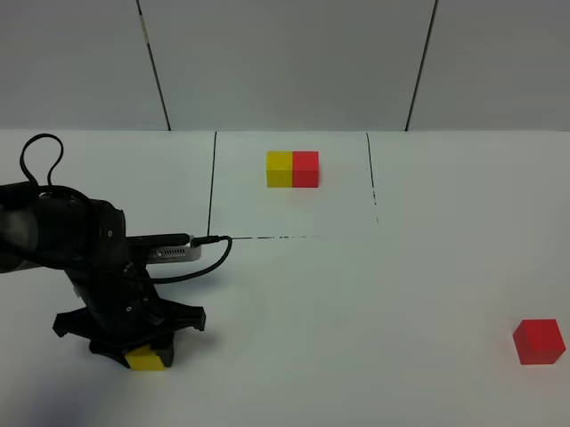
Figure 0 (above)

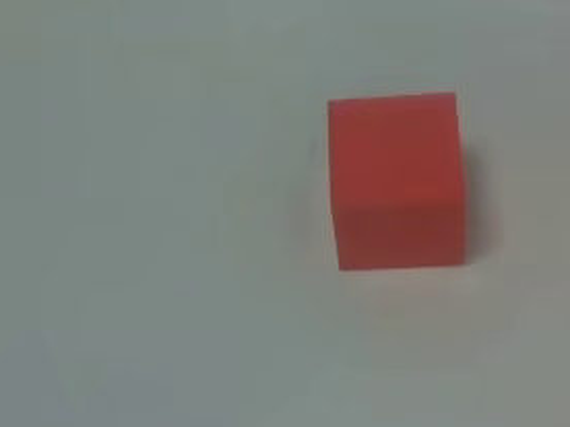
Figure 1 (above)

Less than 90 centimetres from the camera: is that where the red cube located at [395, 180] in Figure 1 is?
yes
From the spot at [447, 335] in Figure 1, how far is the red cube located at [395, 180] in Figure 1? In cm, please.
~4.8 centimetres
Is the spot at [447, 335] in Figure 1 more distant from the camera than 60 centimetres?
no
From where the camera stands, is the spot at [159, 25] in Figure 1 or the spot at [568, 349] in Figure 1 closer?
the spot at [568, 349] in Figure 1
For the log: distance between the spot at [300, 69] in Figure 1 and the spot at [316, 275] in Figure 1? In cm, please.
~8.3 centimetres
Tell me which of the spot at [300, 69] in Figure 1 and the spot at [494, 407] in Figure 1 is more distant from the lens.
the spot at [300, 69] in Figure 1
